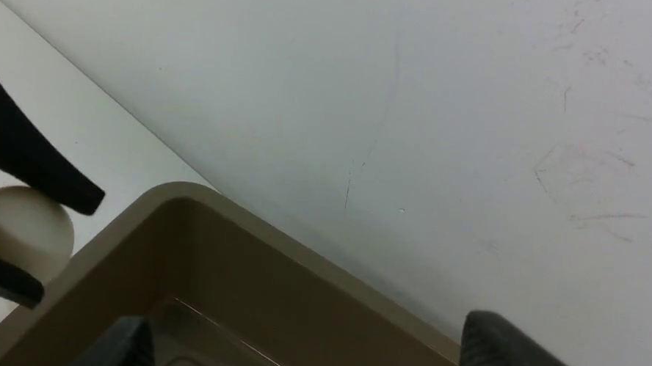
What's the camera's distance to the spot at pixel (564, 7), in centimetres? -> 33.0 cm
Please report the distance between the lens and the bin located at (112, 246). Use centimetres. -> 37.9 cm
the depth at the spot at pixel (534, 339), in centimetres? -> 43.0 cm
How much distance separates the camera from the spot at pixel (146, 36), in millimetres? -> 518 mm
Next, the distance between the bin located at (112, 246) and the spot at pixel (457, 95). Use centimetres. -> 21.6 cm
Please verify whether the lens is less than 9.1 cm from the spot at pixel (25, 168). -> no
